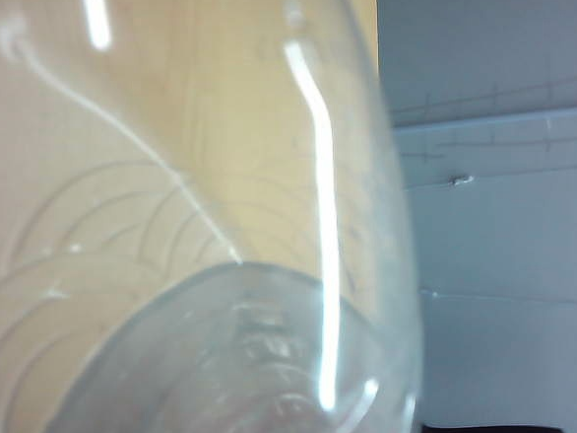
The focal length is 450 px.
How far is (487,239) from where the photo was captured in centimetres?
153.9

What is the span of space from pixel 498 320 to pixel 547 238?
318 millimetres

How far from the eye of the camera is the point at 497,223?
60.10 inches

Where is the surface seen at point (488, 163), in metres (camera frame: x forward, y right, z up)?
(1.534, 0.689, 0.183)

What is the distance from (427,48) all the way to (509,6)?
0.283 m

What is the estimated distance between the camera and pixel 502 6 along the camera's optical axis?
148.9cm

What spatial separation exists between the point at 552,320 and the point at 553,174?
477 mm

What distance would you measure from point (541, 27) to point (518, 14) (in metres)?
0.085

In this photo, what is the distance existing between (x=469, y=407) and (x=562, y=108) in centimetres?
104.6

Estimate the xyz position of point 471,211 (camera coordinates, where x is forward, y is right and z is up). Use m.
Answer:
(1.562, 0.640, 0.017)

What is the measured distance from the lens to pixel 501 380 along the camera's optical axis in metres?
1.518

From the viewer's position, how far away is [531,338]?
1.486 m

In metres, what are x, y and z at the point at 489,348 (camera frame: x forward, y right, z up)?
(1.534, 0.690, -0.452)

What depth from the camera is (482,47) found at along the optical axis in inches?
60.10

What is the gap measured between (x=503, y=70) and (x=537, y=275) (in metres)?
0.695

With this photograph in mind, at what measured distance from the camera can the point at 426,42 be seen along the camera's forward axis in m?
1.610

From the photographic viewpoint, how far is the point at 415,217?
1.646 m

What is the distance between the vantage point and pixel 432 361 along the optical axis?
1.605m
